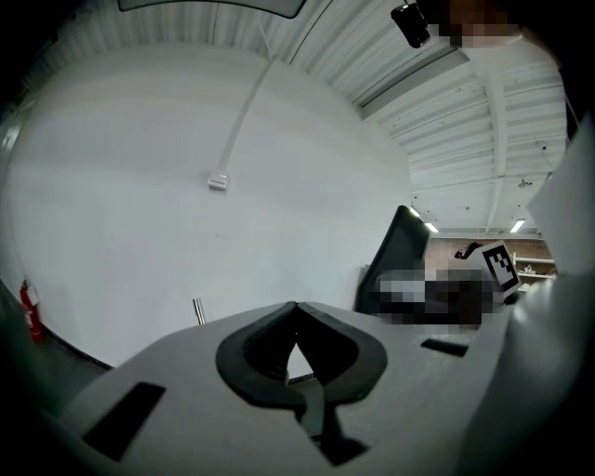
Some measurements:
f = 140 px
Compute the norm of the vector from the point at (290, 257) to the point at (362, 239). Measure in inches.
About 25.3 in

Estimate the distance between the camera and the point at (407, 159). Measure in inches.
About 64.7 in

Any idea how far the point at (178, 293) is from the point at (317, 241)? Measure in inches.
About 32.5 in

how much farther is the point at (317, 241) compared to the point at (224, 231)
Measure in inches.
About 9.5 in

